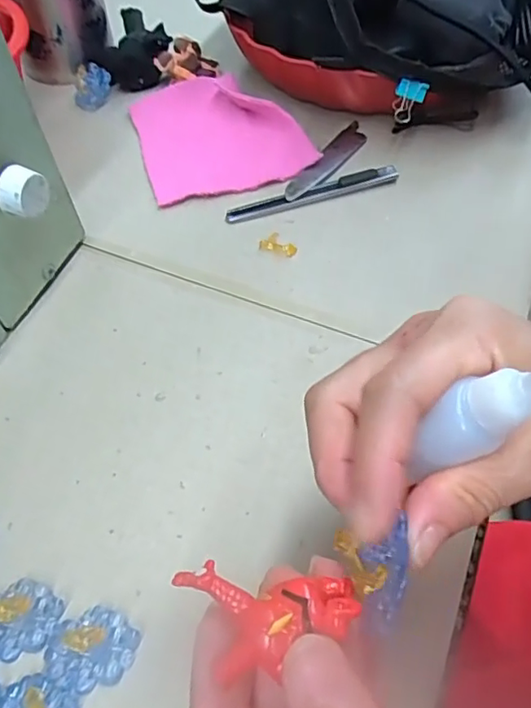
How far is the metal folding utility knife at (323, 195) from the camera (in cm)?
39.4
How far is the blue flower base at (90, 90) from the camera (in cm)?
46.0
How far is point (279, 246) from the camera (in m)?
0.368
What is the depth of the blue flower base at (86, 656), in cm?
24.2
